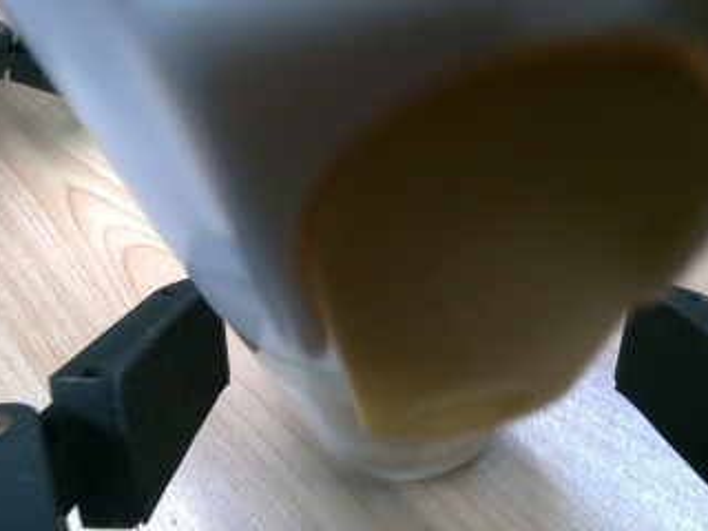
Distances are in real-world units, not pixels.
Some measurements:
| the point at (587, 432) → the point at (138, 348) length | 10 centimetres |
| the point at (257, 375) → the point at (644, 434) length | 10 centimetres |
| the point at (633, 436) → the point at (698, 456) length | 4 centimetres |
